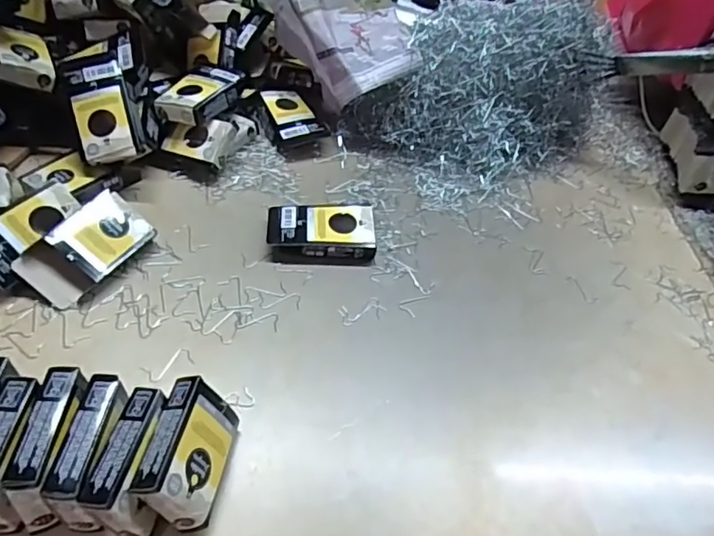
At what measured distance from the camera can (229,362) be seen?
1.375ft

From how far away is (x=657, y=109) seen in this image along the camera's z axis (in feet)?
2.36

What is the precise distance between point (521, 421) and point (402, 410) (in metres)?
0.09

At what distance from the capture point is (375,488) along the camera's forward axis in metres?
0.37

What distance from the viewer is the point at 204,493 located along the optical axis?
12.91 inches

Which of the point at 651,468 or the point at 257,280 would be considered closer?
the point at 651,468

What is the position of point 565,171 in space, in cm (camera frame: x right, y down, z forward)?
(24.8, -11.5, 64.9)

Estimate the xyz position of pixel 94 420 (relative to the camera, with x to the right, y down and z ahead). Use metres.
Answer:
(-0.154, 0.089, 0.319)

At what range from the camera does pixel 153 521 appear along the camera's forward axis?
0.32 m

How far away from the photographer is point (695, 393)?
0.45m

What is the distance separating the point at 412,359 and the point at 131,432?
8.46 inches

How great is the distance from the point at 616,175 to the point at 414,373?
0.41m

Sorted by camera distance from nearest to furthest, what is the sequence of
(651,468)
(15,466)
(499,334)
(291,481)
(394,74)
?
1. (15,466)
2. (291,481)
3. (651,468)
4. (499,334)
5. (394,74)

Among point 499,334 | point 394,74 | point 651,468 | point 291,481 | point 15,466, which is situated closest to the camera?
point 15,466

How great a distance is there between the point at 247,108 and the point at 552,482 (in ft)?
1.60

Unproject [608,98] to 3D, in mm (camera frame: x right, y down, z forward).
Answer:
(357, -240, 773)

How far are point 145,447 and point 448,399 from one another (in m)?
0.22

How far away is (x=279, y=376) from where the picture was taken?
416 mm

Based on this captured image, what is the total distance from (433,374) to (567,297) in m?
0.17

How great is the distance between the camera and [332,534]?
1.123ft

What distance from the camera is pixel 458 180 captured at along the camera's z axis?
0.60 m

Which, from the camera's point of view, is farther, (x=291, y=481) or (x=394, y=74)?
(x=394, y=74)

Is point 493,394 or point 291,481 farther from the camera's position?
point 493,394
